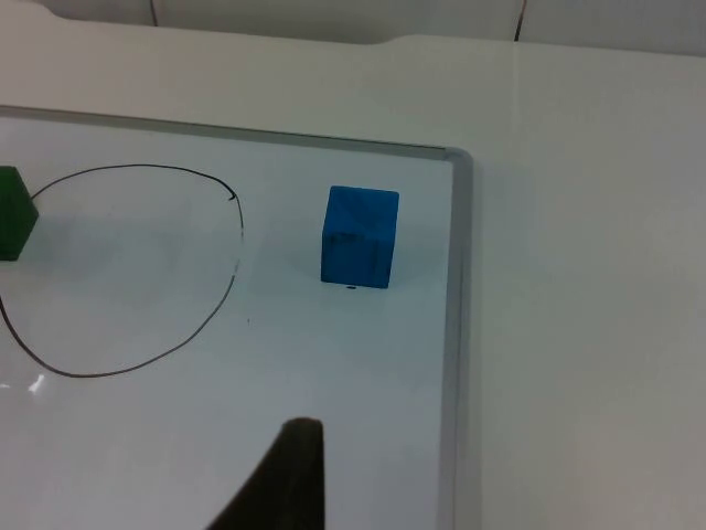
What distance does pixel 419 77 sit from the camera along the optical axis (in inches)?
26.04

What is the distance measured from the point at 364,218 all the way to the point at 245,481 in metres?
0.19

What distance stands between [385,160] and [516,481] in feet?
0.96

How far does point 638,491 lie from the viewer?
0.39 meters

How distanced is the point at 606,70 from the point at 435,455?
1.527 ft

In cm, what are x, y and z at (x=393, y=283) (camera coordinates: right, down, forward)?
(3.0, -0.1, 48.4)

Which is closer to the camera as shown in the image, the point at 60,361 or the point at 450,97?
the point at 60,361

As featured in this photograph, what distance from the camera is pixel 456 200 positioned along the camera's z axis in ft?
1.78

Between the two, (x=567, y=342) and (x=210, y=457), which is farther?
(x=567, y=342)

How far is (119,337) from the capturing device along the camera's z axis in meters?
0.45

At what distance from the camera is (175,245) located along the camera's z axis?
1.656 ft

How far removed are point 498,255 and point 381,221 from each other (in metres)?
0.11

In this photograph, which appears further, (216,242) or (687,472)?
(216,242)

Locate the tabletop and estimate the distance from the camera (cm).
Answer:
(331, 364), 43.8 cm

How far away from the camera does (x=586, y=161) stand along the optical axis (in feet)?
1.91

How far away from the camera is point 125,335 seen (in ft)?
1.48

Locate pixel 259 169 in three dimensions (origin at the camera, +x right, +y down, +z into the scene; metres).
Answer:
(-0.077, -0.096, 0.563)

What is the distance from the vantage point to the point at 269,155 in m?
0.58
